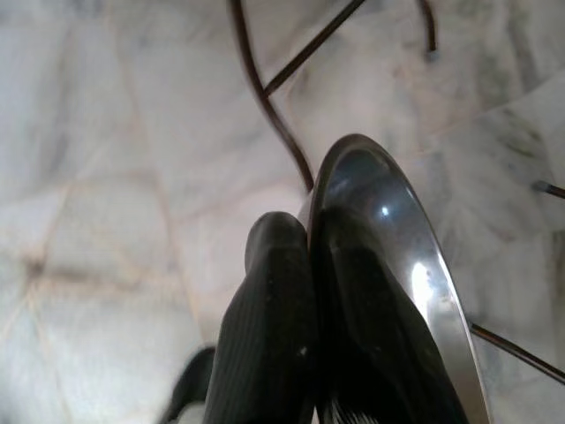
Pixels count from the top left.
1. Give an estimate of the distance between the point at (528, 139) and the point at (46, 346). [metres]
~1.122 metres
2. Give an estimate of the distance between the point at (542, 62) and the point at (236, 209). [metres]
~0.894 metres
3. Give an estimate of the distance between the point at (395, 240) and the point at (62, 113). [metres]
~0.652 metres
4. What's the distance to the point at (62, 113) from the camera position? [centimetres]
~62.6 centimetres
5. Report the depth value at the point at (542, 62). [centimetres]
~92.9 centimetres
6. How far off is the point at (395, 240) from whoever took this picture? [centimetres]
~19.9 centimetres
